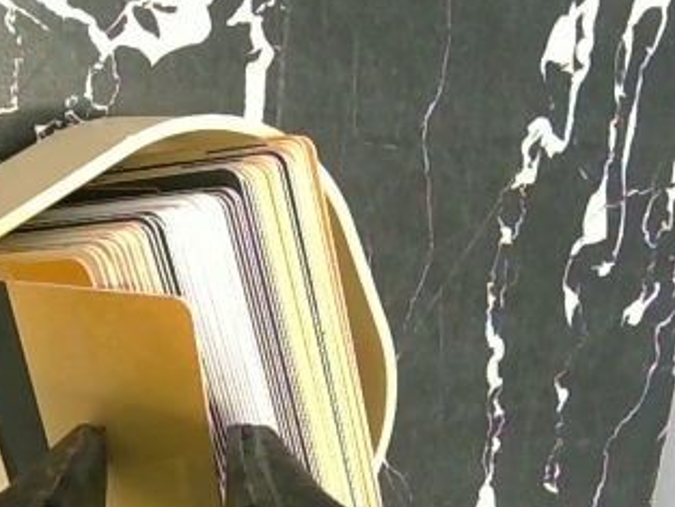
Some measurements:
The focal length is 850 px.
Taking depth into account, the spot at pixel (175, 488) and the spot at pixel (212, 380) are 0.7 inches apart.
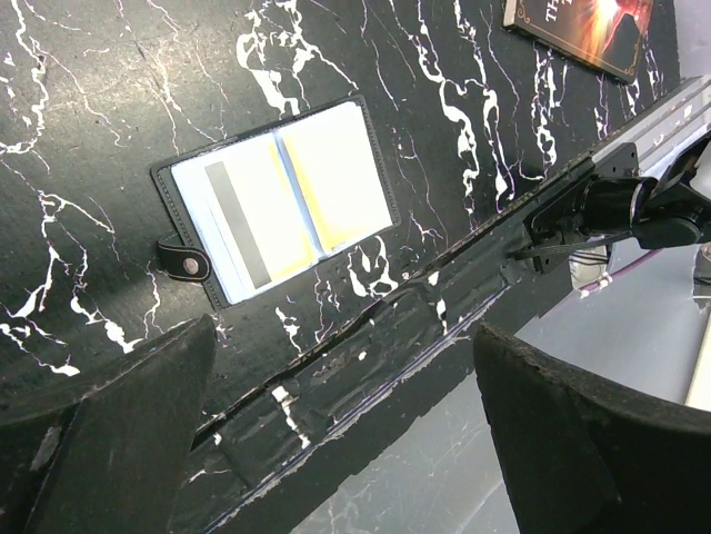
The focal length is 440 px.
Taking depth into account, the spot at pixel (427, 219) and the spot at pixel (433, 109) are 3.6 inches apart.
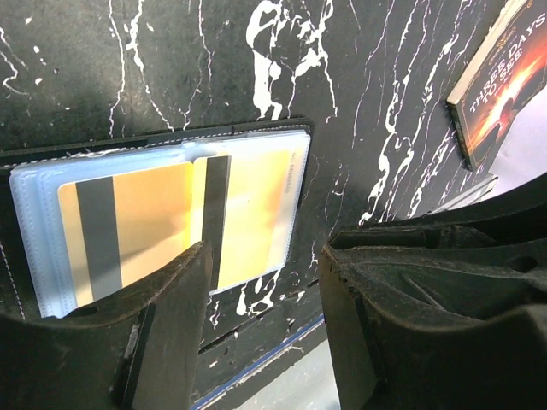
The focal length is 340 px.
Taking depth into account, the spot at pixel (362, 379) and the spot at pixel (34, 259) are 4.7 inches apart.
